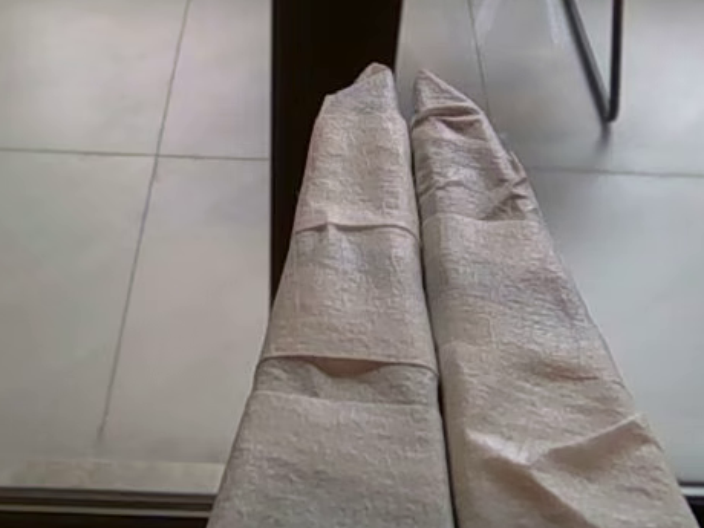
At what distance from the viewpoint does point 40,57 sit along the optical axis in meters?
1.770

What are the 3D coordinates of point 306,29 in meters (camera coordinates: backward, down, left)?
(-0.666, -0.158, 0.031)

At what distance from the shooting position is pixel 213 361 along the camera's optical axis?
138.6 cm

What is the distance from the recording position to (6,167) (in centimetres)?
159.8

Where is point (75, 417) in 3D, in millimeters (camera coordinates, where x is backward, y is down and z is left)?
(-1327, 202, 364)

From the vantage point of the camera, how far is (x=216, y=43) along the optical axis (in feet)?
5.980

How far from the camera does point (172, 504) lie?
1.224m

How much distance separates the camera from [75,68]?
1759 mm

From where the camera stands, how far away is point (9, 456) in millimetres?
1282

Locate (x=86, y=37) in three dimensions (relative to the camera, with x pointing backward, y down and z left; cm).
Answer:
(-181.5, -41.9, 49.4)

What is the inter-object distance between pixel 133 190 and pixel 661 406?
84.7 cm

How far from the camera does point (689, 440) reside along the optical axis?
128.2 centimetres

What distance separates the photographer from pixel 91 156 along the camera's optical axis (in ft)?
5.330
